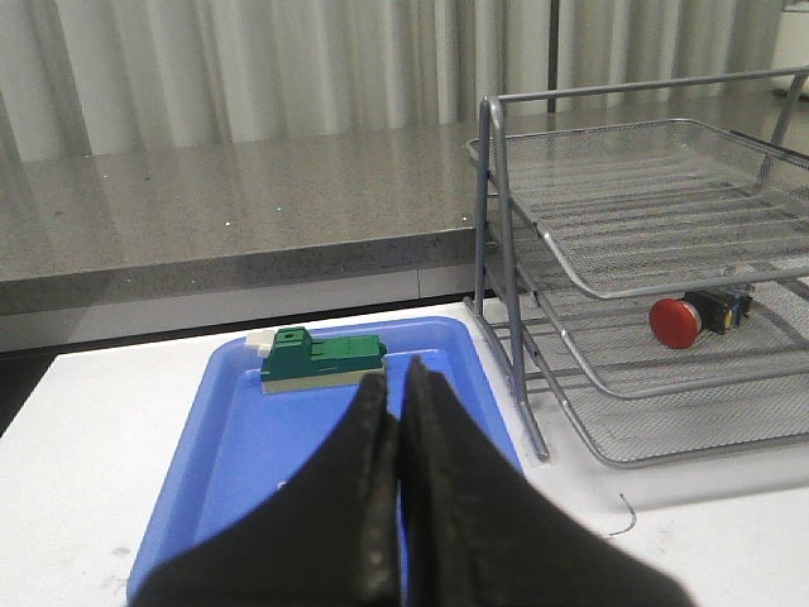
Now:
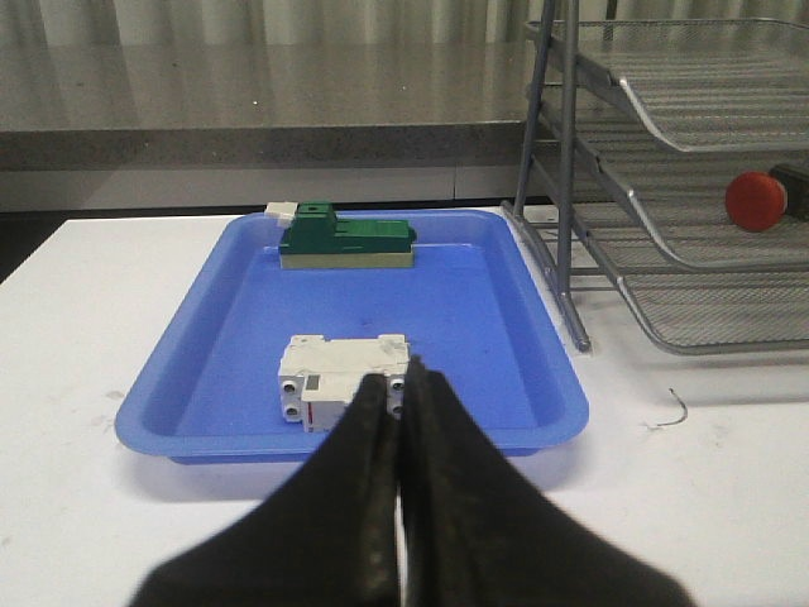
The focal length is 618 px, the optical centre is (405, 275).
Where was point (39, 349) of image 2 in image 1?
[45, 506]
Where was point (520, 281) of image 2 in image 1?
[481, 396]
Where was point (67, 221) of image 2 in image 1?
[57, 358]
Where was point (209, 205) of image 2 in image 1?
[191, 327]
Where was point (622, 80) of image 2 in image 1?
[546, 234]
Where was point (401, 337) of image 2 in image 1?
hidden
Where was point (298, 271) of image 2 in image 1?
[280, 395]
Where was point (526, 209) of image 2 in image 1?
[485, 305]
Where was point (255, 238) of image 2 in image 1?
[237, 364]
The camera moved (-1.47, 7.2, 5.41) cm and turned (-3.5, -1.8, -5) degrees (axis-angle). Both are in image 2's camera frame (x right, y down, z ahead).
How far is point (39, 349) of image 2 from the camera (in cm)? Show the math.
In image 1: (45, 506)
Lens distortion: small
With the camera's turn undone = (45, 506) rotated by (3.5, 1.8, 5) degrees = (61, 430)
Parallax in y = 430 - 349 = 81 px
Pixels from centre = 430 - 275 = 155 px
Depth = (focal length * move down - pixels from centre * move ahead) / parallax = (618 * 7.2 - 155 * 5.41) / 81 = (4449.6 - 838.55) / 81 = 3611.05 / 81 = 44.6 cm
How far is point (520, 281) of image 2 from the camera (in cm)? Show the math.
In image 1: (481, 396)
Lens distortion: small
With the camera's turn undone = (481, 396) rotated by (3.5, 1.8, 5) degrees = (491, 365)
Parallax in y = 365 - 281 = 84 px
Pixels from centre = 365 - 275 = 90 px
Depth = (focal length * move down - pixels from centre * move ahead) / parallax = (618 * 7.2 - 90 * 5.41) / 84 = (4449.6 - 486.9) / 84 = 3962.7 / 84 = 47.2 cm
